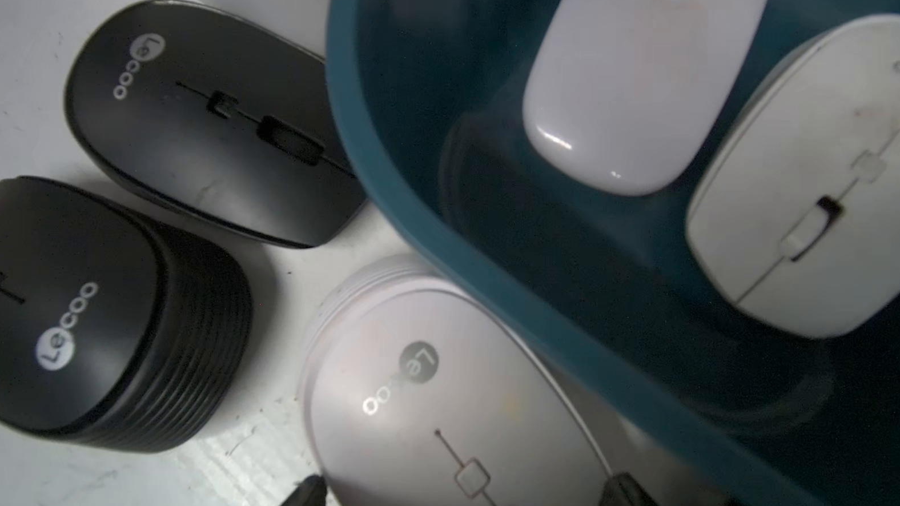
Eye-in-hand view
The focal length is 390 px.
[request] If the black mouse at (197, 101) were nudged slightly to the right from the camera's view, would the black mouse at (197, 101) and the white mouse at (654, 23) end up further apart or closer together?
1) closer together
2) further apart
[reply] 1
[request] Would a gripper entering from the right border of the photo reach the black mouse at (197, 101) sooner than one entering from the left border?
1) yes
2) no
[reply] 2
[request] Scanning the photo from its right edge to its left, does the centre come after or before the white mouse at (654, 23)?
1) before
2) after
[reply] 2
